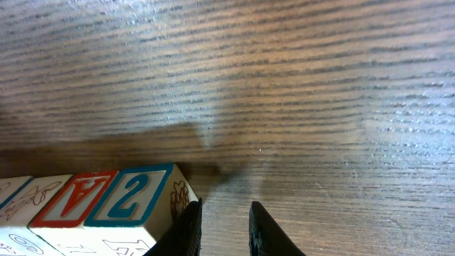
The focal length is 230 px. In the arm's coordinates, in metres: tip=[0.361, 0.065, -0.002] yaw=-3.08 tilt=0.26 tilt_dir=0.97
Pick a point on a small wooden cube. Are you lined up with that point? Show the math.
Small wooden cube: at (21, 242)
Spot straight below the gripper: (228, 195)
Offset right in the picture ≈ -0.086 m
Offset up in the picture ≈ -0.016 m
Picture right, in the arm's axes = (cos(yaw), sin(yaw)) = (cos(-3.08), sin(-3.08)) = (-0.998, -0.062)
Picture up, in the arm's axes = (-sin(yaw), cos(yaw)) = (0.062, -0.998)
Move = offset right · picture right + offset up · picture up = -0.086 · (-0.998, -0.062) + (-0.016) · (0.062, -0.998) = (0.085, 0.021) m
Target = tip + move = (0.361, 0.065) + (0.085, 0.021) = (0.446, 0.086) m
Length of the move = √(0.085² + 0.021²) = 0.088 m
Lined up (within 0.02 m)? 0.088 ≥ 0.02, so no
